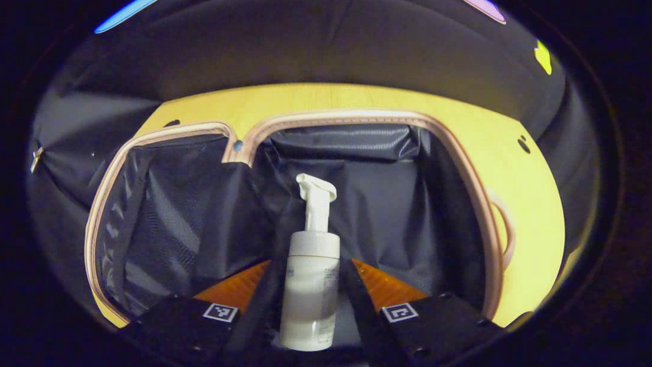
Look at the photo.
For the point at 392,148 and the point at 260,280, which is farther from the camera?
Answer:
The point at 392,148
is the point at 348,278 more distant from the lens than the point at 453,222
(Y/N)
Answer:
N
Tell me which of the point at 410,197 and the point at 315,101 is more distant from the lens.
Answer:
The point at 315,101
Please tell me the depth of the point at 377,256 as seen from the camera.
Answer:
17.9 cm
